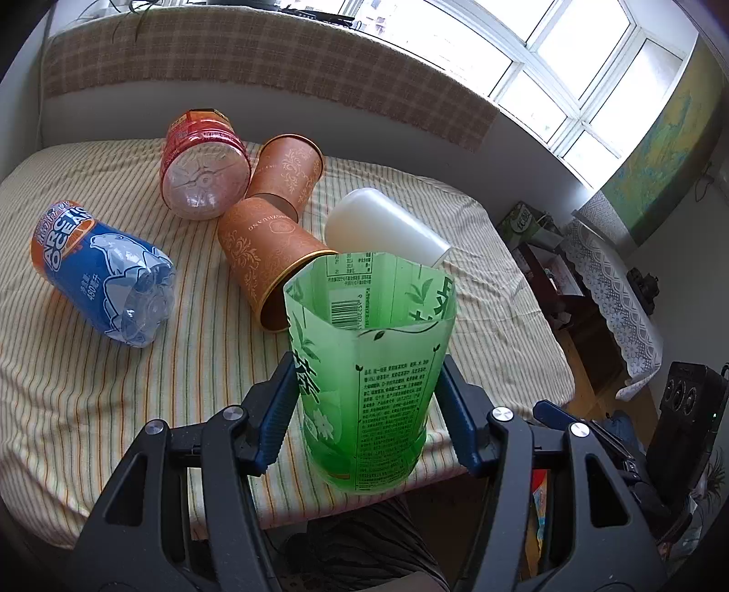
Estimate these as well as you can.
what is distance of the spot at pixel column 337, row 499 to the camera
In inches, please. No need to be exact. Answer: 5
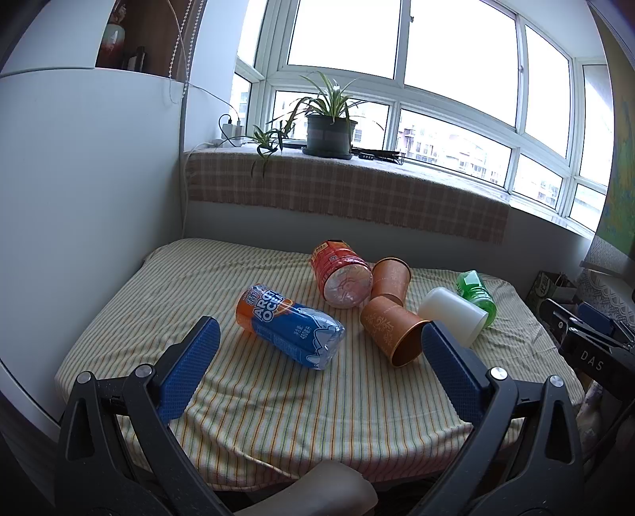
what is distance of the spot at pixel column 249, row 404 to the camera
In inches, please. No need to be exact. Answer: 8
